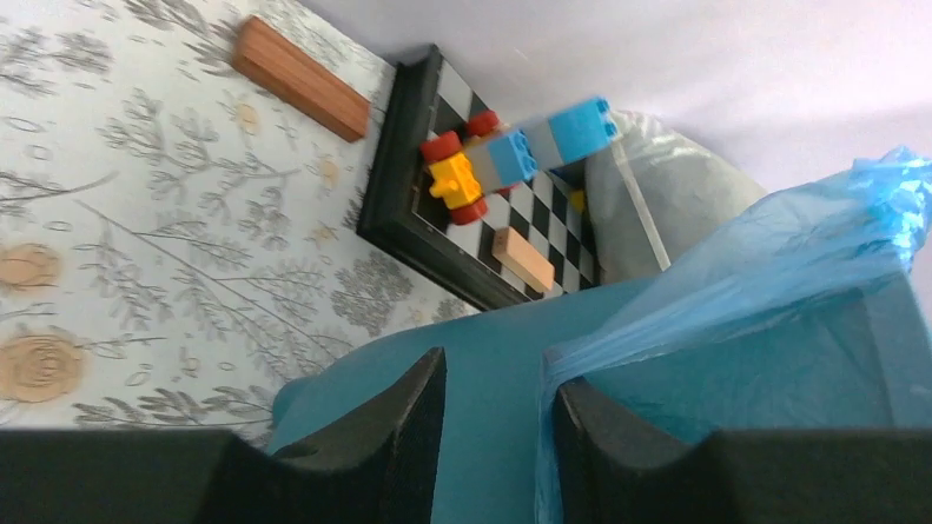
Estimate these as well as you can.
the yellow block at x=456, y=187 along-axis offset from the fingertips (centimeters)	18.6
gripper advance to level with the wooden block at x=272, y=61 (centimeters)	20.2
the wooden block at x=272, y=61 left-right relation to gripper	left
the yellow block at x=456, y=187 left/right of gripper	left
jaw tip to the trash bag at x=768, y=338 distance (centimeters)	7.3
